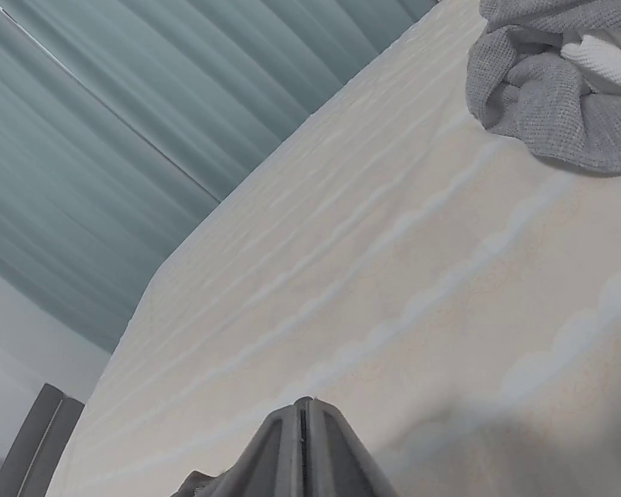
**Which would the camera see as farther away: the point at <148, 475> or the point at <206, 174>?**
the point at <206, 174>

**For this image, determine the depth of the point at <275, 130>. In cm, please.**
around 132.0 centimeters

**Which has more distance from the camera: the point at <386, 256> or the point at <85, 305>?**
the point at <85, 305>

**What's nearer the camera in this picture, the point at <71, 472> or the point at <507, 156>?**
the point at <507, 156>

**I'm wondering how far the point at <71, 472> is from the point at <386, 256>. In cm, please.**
around 75.2 centimeters

